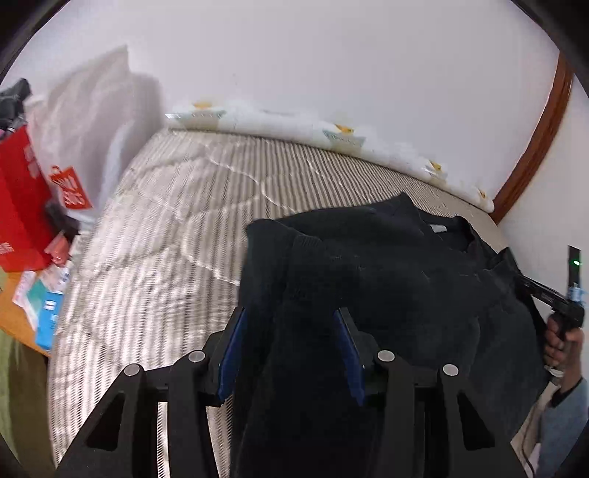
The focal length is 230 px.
Operator: How far off is the spot at <260, 152> from whoever took this picture? Tell me briefly.
Robot: Looks like 29.4 cm.
Operator: Please give distance of the spot at <420, 267> from the spot at <377, 179>. Tell me briefly.
Robot: My estimate is 19.7 cm.
Operator: Along the viewing direction, how far away is the spot at <377, 179>? Tell me briefly.
Robot: Somewhere near 34.7 cm.
Operator: The spot at <420, 267> is how far from the camera? Tell me briefly.
Robot: Maybe 20.8 cm.
Operator: Depth reading at the spot at <252, 392>? Tell me briefly.
Robot: Estimated at 11.5 cm.
Operator: Measure the spot at <227, 284> to the spot at <384, 91>, straight line. Tell me briefly.
Robot: 41.2 cm or so.
